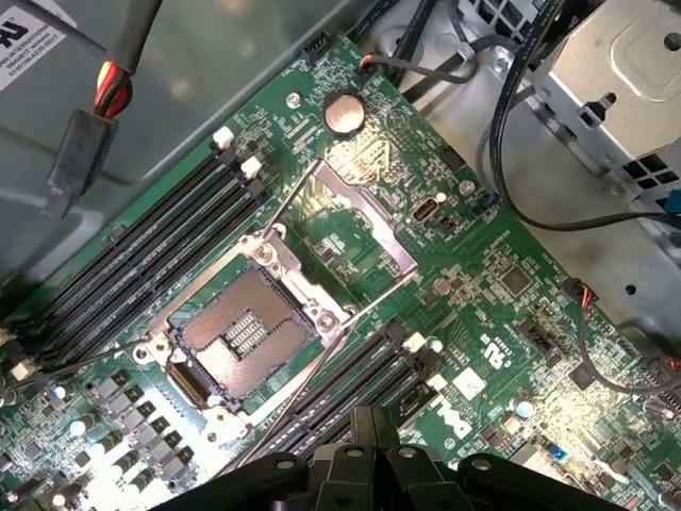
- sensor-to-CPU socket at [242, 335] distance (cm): 21.4
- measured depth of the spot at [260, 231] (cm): 21.5
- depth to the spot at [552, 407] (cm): 21.0
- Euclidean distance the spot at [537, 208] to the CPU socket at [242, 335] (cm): 17.3
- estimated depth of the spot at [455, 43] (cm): 23.8
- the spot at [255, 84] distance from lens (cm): 21.5
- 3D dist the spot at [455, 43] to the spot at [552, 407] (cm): 20.5
